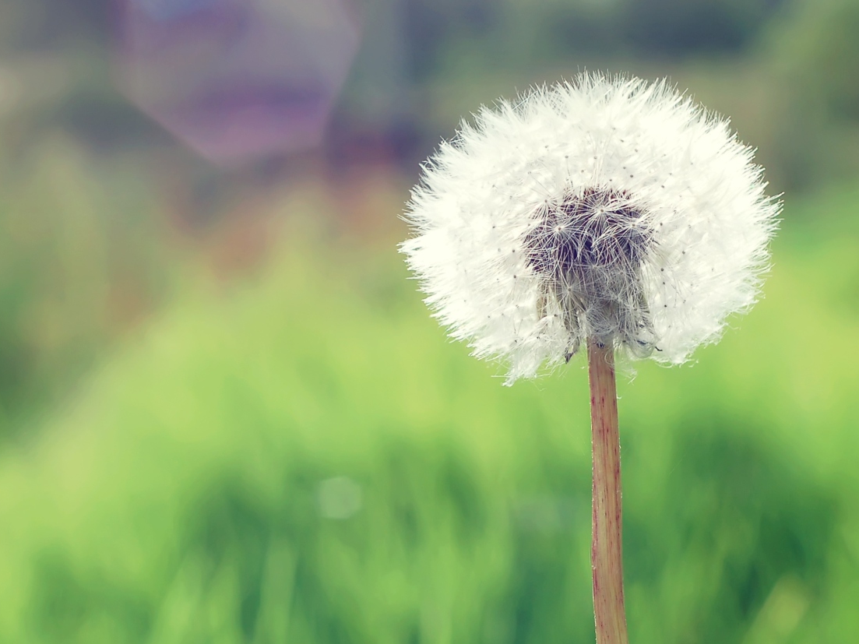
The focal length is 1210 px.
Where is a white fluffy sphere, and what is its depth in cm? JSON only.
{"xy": [589, 226], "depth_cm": 14.0}
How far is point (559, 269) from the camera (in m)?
0.142
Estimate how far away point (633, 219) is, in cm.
14.1
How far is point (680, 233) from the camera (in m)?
0.140
